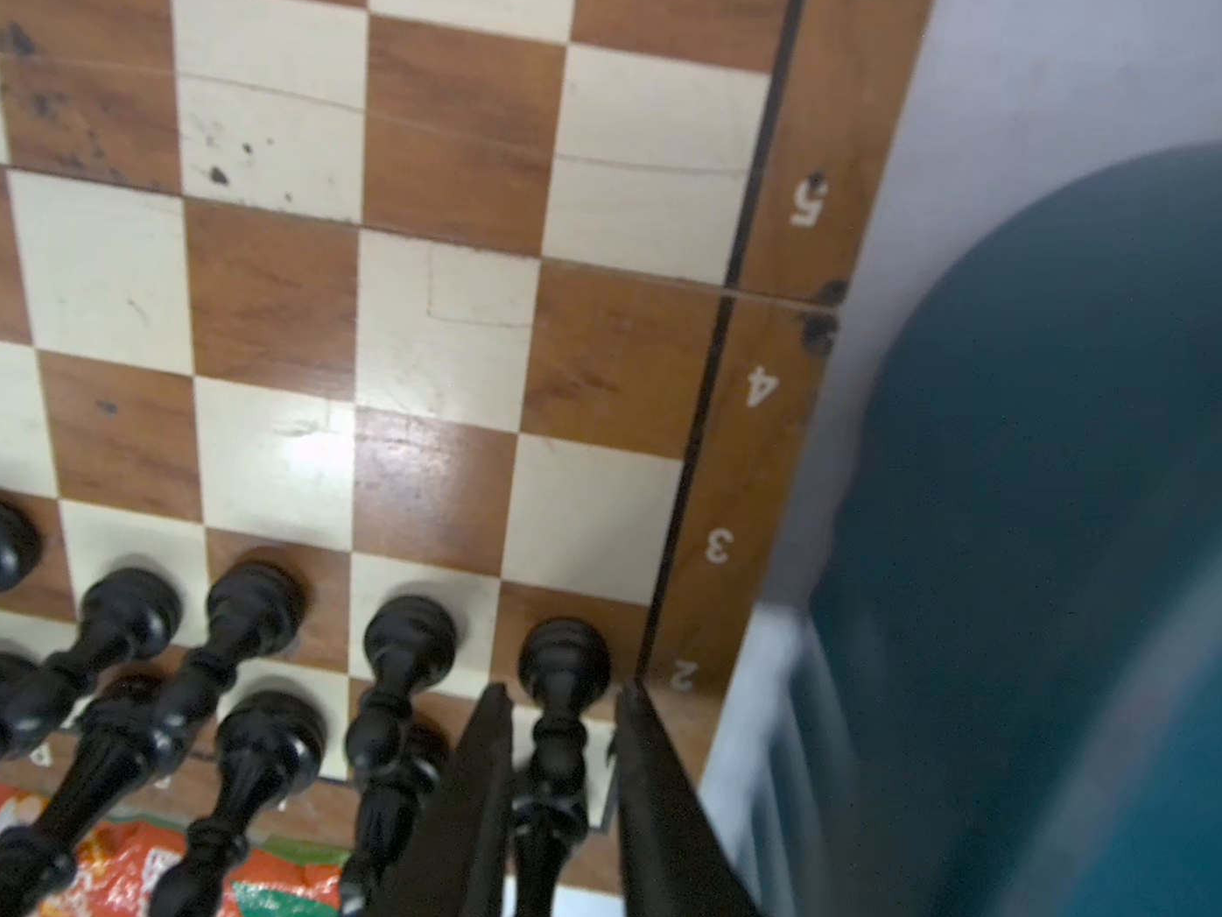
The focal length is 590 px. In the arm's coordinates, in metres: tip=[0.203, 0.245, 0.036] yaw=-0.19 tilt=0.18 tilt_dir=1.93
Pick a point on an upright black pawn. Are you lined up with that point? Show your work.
Upright black pawn: pixel (564, 656)
Going straight down, the gripper lands at: (555, 714)
Error right in the picture ≈ 0.001 m
Error up in the picture ≈ 0.007 m
Picture right, in the arm's axes = (cos(yaw), sin(yaw)) = (cos(-0.19), sin(-0.19)) = (0.982, -0.189)
Picture up, in the arm's axes = (-sin(yaw), cos(yaw)) = (0.189, 0.982)
Move = error right × picture right + error up × picture up = 0.001 × (0.982, -0.189) + 0.007 × (0.189, 0.982) = (0.002, 0.007) m
Goal = tip + move = (0.203, 0.245) + (0.002, 0.007) = (0.205, 0.252) m
Length of the move = √(0.002² + 0.007²) = 0.007 m
Lined up (within 0.02 m)? 0.007 < 0.02, so yes
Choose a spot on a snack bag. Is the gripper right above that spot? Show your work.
Snack bag: pixel (104, 866)
Going straight down, the gripper lands at: (555, 714)
Error right in the picture ≈ -0.102 m
Error up in the picture ≈ -0.061 m
Picture right, in the arm's axes = (cos(yaw), sin(yaw)) = (cos(-0.19), sin(-0.19)) = (0.982, -0.189)
Picture up, in the arm's axes = (-sin(yaw), cos(yaw)) = (0.189, 0.982)
Move = error right × picture right + error up × picture up = -0.102 × (0.982, -0.189) + (-0.061) × (0.189, 0.982) = (-0.112, -0.041) m
Goal = tip + move = (0.203, 0.245) + (-0.112, -0.041) = (0.091, 0.204) m
Length of the move = √((-0.112)² + (-0.041)²) = 0.119 m
Lined up (within 0.02 m)? 0.119 ≥ 0.02, so no
